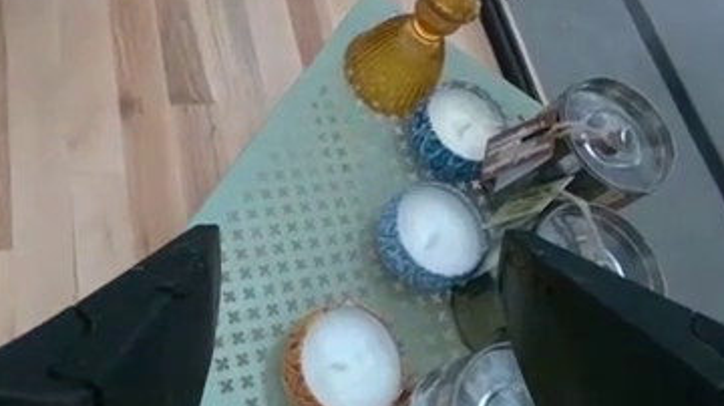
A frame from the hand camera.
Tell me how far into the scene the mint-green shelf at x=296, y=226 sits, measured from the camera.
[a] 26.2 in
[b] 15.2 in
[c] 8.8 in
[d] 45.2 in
b
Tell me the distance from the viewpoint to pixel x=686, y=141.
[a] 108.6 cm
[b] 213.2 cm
b
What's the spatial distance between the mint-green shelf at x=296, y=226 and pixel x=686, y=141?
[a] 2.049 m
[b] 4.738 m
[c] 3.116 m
a
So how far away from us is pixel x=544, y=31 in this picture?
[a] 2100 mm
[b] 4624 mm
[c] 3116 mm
a
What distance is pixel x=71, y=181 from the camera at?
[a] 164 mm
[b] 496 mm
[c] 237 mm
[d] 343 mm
b
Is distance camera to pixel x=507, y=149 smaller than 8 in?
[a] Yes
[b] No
b
